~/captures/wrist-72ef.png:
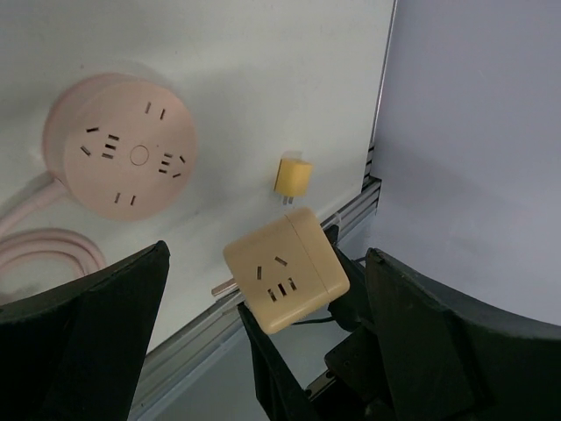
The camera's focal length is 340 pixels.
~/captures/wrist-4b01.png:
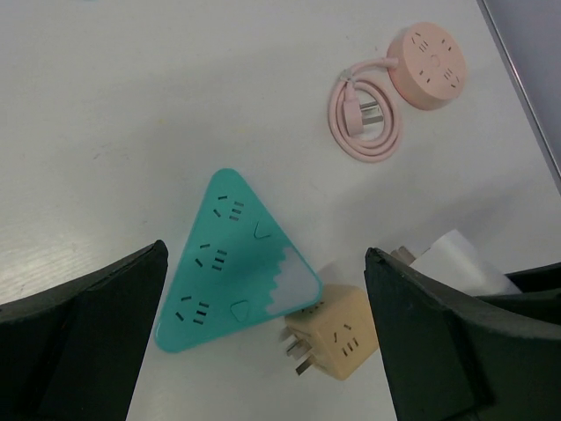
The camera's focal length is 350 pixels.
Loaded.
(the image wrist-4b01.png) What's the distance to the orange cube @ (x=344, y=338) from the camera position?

From the look of it, the orange cube @ (x=344, y=338) is 27 centimeters from the camera.

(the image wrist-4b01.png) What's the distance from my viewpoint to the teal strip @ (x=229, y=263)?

The depth of the teal strip @ (x=229, y=263) is 27 centimeters.

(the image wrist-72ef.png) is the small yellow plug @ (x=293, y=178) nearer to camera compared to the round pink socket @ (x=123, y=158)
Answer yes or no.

No.

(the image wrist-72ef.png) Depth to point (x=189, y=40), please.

The photo places point (x=189, y=40) at a depth of 27 centimeters.

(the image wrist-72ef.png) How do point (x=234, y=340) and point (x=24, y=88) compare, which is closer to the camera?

Of point (x=234, y=340) and point (x=24, y=88), the shallower in depth is point (x=24, y=88).

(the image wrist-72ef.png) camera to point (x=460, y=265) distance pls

The depth of point (x=460, y=265) is 71 centimeters.

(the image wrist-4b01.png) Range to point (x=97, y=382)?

Point (x=97, y=382) is at a depth of 9 centimeters.

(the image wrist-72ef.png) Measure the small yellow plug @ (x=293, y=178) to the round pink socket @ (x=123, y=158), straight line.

In the real scene, the small yellow plug @ (x=293, y=178) and the round pink socket @ (x=123, y=158) are separated by 23 centimeters, point to point.

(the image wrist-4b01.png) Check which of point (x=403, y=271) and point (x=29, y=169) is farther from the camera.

Of point (x=403, y=271) and point (x=29, y=169), the one sitting further away is point (x=29, y=169).

